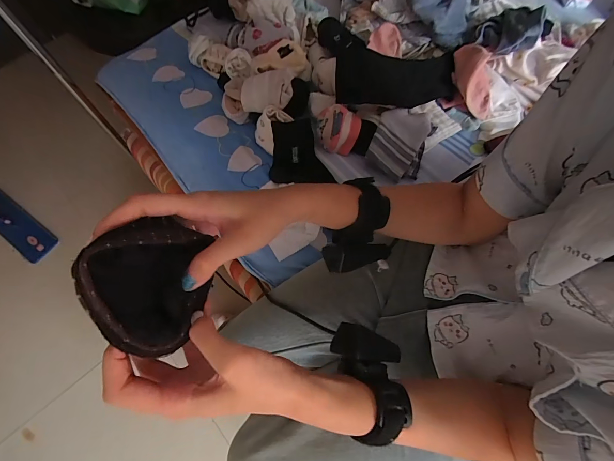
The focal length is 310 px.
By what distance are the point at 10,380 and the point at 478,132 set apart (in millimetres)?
1541

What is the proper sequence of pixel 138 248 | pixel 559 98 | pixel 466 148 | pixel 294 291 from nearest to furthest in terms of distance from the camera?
pixel 138 248 < pixel 559 98 < pixel 294 291 < pixel 466 148

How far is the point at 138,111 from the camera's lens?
25.17 inches

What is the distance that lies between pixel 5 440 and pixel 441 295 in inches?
49.32

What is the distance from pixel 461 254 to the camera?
1.282ft

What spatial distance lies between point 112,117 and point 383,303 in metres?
0.782

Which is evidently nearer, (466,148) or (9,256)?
(466,148)

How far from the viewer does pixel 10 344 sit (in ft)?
3.656

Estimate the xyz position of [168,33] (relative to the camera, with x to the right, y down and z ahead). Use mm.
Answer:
(-335, -476, 760)

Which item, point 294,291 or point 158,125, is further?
point 158,125

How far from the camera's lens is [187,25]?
30.17 inches

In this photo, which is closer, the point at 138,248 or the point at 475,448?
the point at 138,248

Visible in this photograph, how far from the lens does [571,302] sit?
21.8cm

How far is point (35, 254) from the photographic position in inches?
43.77

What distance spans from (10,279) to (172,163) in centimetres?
115.8

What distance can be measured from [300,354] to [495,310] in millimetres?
248

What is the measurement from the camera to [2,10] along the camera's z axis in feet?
1.774

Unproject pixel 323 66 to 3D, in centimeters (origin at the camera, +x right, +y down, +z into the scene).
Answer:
(3.0, -30.3, 58.4)

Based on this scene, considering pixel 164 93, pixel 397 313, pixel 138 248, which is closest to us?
pixel 138 248

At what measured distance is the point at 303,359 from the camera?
0.438 meters

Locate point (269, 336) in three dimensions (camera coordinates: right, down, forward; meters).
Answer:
(-0.052, 0.146, 0.434)

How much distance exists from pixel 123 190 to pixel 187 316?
4.592ft

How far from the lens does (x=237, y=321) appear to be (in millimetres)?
475
